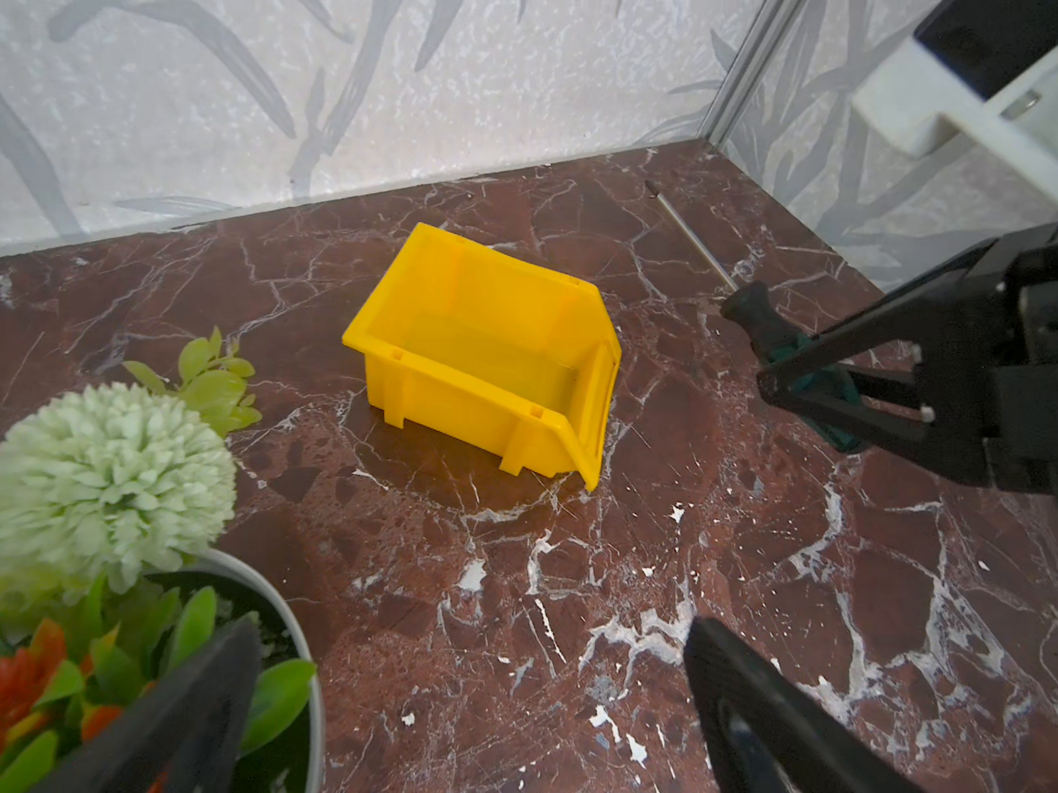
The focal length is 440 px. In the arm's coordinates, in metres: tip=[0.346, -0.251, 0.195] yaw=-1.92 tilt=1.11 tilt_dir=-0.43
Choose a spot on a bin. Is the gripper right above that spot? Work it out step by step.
Bin: pixel (485, 355)
Spot straight below the gripper: (421, 703)
Offset right in the picture ≈ 0.039 m
Offset up in the picture ≈ 0.227 m
Picture right, in the arm's axes = (cos(yaw), sin(yaw)) = (cos(-1.92), sin(-1.92)) = (-0.342, -0.940)
Picture up, in the arm's axes = (-sin(yaw), cos(yaw)) = (0.940, -0.342)
Move = offset right × picture right + offset up × picture up = 0.039 × (-0.342, -0.940) + 0.227 × (0.940, -0.342) = (0.200, -0.114) m
Goal = tip + move = (0.346, -0.251) + (0.200, -0.114) = (0.546, -0.365) m
Distance to move = √(0.200² + (-0.114)²) = 0.230 m
Lined up (within 0.02 m)? 0.230 ≥ 0.02, so no
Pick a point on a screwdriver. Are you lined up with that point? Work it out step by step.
Screwdriver: pixel (757, 319)
Spot straight below the gripper: (421, 703)
Offset right in the picture ≈ 0.146 m
Offset up in the picture ≈ 0.138 m
Picture right, in the arm's axes = (cos(yaw), sin(yaw)) = (cos(-1.92), sin(-1.92)) = (-0.342, -0.940)
Picture up, in the arm's axes = (-sin(yaw), cos(yaw)) = (0.940, -0.342)
Move = offset right × picture right + offset up × picture up = 0.146 × (-0.342, -0.940) + 0.138 × (0.940, -0.342) = (0.080, -0.184) m
Goal = tip + move = (0.346, -0.251) + (0.080, -0.184) = (0.426, -0.435) m
Distance to move = √(0.080² + (-0.184)²) = 0.201 m
Lined up (within 0.02 m)? 0.201 ≥ 0.02, so no
